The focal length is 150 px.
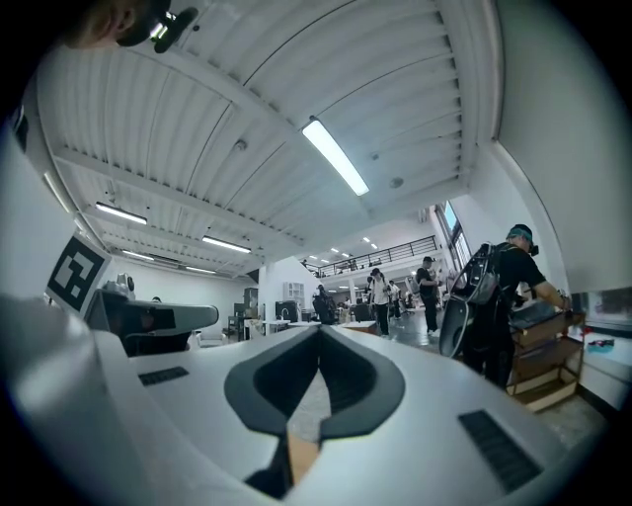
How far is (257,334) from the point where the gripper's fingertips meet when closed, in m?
4.655

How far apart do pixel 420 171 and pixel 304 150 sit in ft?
5.752

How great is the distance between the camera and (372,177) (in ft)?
6.633

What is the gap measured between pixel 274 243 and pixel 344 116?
10.722 ft

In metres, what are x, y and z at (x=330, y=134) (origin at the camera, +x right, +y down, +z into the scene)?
(0.107, -1.055, 1.118)

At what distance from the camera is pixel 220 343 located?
7.771ft

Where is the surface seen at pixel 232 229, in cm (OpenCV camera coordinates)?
(-190.9, -53.7, 304.4)

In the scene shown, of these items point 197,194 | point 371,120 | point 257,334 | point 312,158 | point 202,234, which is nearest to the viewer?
point 371,120

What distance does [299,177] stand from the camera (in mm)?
1949

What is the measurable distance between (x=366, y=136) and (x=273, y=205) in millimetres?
1777

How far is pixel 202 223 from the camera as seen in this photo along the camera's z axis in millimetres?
2681

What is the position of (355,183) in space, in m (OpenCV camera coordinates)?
(0.462, -0.864, 1.702)

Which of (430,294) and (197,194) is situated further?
(430,294)

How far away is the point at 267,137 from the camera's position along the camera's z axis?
1343 millimetres

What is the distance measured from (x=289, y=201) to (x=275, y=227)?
3.122 feet

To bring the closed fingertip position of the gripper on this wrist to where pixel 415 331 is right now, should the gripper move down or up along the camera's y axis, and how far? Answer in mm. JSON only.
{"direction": "down", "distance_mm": 1653}

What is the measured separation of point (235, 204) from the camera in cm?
229.5

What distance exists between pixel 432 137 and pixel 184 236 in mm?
5231

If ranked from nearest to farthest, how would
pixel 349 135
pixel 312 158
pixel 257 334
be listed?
pixel 349 135, pixel 312 158, pixel 257 334

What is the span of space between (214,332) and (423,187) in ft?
16.189

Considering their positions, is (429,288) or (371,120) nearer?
(371,120)

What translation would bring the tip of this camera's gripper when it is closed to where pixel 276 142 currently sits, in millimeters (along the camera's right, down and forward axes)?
(-466, -1299, 1312)

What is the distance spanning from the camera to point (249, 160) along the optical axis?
1583 millimetres

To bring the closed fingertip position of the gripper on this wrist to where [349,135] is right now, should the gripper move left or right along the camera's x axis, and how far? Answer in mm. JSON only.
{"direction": "right", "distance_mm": 353}

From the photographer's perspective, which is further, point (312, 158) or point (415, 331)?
point (415, 331)

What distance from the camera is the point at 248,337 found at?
3790 mm

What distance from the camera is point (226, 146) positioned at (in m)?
1.336
